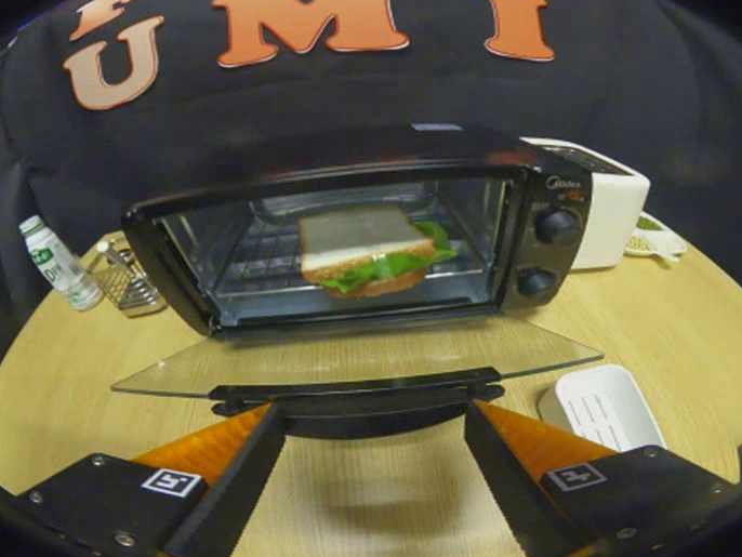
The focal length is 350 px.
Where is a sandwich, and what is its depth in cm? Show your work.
Pixel: (370, 251)
Edges: (302, 258), (449, 241)
Size in pixels = √((449 - 302)² + (258 - 241)²) = 148 px
Real size ≈ 13.2 cm
Depth = focal length · real size / size in pixels = 350 · 13.2 / 148 = 31.2 cm
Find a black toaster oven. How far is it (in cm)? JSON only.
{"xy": [403, 224], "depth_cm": 33.3}
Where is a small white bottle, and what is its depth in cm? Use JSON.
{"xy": [77, 283], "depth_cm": 45.1}
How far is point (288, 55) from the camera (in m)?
0.466
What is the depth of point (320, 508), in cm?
23.2
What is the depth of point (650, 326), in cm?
31.3
